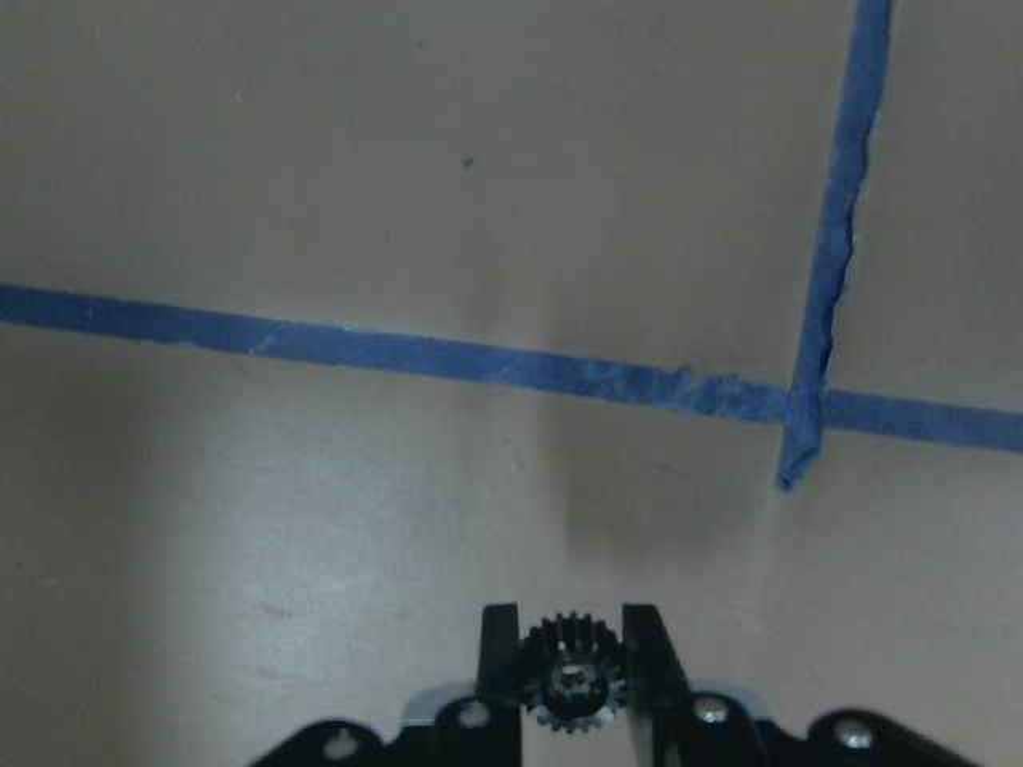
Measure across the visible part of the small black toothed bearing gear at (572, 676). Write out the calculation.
Real span ≈ 2.2 cm
Edges: (568, 617), (577, 729)
Span in the image = √((577 - 568)² + (729 - 617)²) = 112 px
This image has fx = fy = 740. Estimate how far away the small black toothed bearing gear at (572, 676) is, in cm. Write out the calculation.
Distance from the camera = focal length × real span / span in the image = 740 × 2.2 / 112 = 14.5 cm
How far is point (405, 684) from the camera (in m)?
0.20
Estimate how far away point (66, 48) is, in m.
0.19
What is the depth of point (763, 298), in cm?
18.8
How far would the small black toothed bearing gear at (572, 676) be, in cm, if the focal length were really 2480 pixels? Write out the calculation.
Distance from the camera = focal length × real span / span in the image = 2480 × 2.2 / 112 = 48.7 cm
